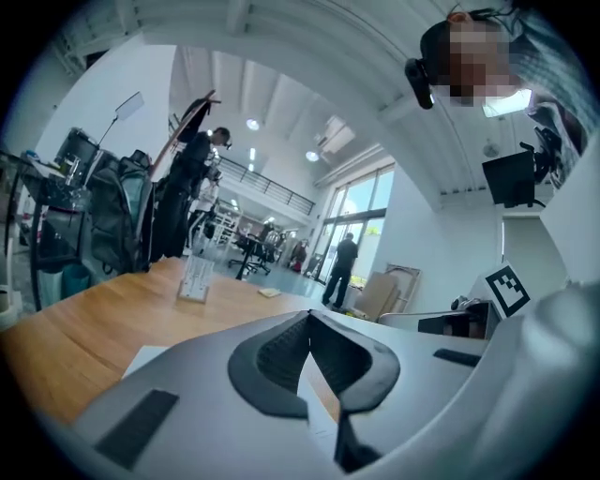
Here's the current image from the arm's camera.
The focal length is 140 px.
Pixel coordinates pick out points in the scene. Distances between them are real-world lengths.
Checking: how far is pixel (370, 182) from pixel (337, 204)?
=> around 1.63 meters
Checking: how far is pixel (412, 238) from pixel (370, 248)?
=> around 1.20 meters
Checking: how far is pixel (330, 292) from pixel (312, 246)?
=> around 2.90 meters
what is distance of pixel (370, 182) to the camera
=> around 4.26 meters
What depth would a depth sensor at the camera report for pixel (337, 204)?
=> around 5.54 meters
